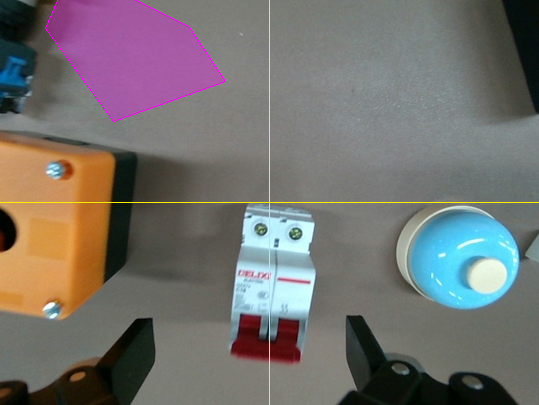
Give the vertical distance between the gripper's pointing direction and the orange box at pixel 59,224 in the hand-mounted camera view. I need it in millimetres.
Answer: 53 millimetres up
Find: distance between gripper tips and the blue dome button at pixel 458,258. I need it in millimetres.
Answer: 115 millimetres
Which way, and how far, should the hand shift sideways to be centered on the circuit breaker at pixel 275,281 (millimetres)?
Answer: 12 millimetres to the right
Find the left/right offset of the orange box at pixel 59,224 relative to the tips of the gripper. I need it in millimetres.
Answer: 81 millimetres to the left
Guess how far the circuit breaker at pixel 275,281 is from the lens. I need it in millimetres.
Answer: 144 millimetres
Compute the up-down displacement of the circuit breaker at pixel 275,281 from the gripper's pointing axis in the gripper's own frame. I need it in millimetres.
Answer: 28 millimetres up
